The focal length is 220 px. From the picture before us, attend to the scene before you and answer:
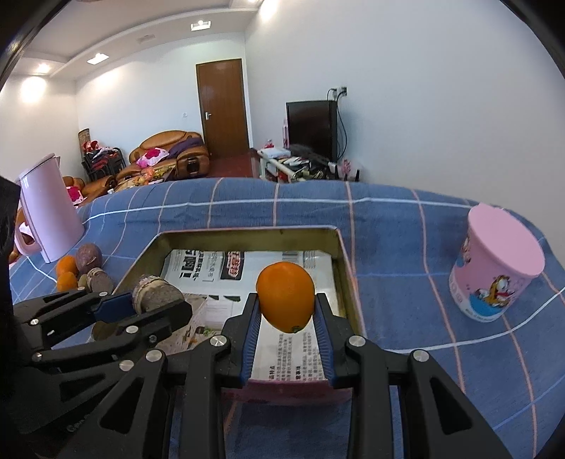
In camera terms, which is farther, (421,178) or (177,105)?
(177,105)

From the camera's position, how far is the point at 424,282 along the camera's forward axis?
19.8cm

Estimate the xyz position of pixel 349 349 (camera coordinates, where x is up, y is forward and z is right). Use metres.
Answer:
(-0.039, 0.070, 0.024)

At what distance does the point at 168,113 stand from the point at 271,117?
84.72 inches

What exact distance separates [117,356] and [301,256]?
0.196 metres

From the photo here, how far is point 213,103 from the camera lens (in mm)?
3397

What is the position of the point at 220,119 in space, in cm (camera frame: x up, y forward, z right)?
(242.9, 361.4, -127.0)

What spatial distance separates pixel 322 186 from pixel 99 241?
405 mm

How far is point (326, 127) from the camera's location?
4.411 ft

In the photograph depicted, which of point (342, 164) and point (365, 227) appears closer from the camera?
point (365, 227)

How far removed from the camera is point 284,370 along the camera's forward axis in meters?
0.139

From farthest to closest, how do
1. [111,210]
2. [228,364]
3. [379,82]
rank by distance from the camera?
[379,82] → [111,210] → [228,364]

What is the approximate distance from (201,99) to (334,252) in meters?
4.411

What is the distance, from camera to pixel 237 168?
3.306m

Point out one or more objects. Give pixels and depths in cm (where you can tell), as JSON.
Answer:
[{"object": "pink kettle", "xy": [48, 215]}, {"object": "orange", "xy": [285, 296], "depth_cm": 10.6}, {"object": "pink cup", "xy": [498, 265]}]

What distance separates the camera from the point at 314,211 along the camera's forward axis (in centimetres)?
24.9

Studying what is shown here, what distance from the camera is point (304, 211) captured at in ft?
0.824

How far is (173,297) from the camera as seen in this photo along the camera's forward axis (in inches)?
5.09
